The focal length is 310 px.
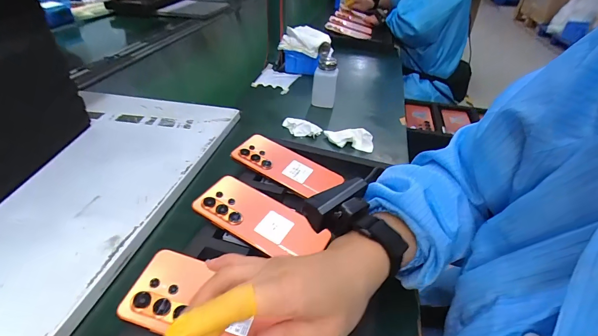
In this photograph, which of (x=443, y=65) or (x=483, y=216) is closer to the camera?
(x=483, y=216)

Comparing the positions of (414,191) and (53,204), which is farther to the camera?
(53,204)

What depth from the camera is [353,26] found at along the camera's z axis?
1.251m

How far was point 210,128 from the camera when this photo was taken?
58.9cm

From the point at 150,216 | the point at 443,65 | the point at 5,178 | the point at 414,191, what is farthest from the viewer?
the point at 443,65

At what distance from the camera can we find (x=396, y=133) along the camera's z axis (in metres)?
0.692

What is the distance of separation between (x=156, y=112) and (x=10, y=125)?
0.755 ft

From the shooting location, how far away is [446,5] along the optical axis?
1.144 meters

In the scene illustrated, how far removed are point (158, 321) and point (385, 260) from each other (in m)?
0.212

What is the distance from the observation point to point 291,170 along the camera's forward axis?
0.485 m

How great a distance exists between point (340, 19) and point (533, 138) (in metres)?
1.158

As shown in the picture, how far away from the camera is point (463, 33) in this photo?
130.9cm

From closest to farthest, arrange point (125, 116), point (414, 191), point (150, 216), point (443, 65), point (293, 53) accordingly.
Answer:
point (414, 191), point (150, 216), point (125, 116), point (293, 53), point (443, 65)

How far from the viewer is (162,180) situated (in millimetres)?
472

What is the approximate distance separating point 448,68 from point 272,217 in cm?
118.5

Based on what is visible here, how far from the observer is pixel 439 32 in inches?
46.28

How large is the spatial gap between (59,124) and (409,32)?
3.688 feet

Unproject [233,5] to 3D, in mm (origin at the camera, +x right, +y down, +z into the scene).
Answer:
(-348, -861, 1660)

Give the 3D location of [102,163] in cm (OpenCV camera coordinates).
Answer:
(-30.9, -0.7, 49.4)

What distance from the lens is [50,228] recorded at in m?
0.388

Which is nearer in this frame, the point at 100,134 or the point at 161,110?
the point at 100,134

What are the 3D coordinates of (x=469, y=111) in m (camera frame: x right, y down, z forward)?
(0.563, -0.186, 1.039)

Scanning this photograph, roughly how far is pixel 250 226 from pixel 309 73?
23.83 inches
